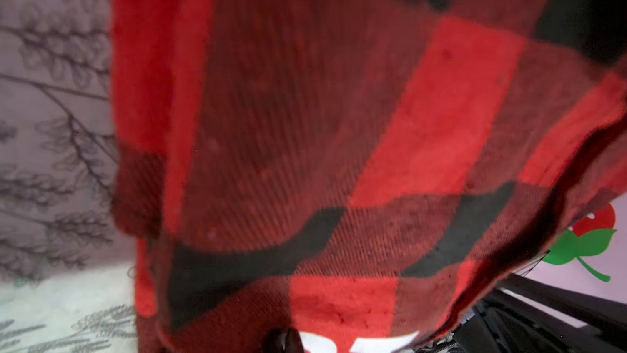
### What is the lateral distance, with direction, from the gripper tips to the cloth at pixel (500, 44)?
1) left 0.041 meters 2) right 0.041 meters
2)

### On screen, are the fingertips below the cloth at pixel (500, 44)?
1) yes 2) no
1)

